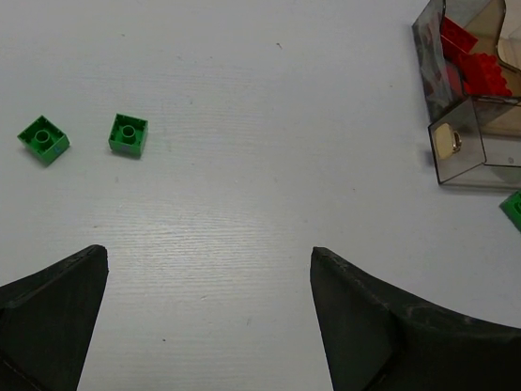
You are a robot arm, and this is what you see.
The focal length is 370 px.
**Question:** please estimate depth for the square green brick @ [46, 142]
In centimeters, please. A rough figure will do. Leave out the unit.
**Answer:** 35

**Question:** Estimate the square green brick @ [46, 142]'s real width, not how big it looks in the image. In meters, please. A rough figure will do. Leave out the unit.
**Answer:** 0.04

